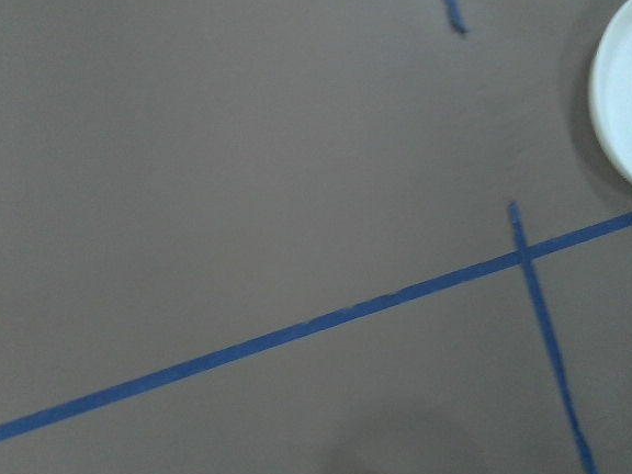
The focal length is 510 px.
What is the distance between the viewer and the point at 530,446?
35.8 cm

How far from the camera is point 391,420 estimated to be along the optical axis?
34.4 cm

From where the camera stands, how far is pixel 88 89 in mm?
349

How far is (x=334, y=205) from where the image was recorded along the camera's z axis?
35.8 centimetres

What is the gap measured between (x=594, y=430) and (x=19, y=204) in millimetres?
429

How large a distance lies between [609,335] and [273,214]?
0.265 m

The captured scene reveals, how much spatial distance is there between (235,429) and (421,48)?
0.297m

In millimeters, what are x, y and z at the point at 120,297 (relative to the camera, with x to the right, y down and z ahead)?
(-127, 40, 335)

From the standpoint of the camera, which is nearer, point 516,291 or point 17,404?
point 17,404

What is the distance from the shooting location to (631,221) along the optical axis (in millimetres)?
385

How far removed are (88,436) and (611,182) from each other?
41.3 centimetres

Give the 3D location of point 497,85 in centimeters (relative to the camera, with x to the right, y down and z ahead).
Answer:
(13.5, -11.3, 37.6)

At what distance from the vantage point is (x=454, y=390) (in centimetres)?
35.1

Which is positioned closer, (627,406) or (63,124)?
(63,124)

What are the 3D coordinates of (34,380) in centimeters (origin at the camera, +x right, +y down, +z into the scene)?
(-17.8, 9.1, 32.7)

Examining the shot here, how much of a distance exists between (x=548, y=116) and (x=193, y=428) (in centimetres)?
33.7

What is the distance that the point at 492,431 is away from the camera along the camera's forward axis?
0.352 m

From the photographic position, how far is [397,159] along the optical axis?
367mm

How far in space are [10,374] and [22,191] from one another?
0.117 meters

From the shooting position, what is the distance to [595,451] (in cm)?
36.6

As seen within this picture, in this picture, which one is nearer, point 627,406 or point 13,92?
point 13,92
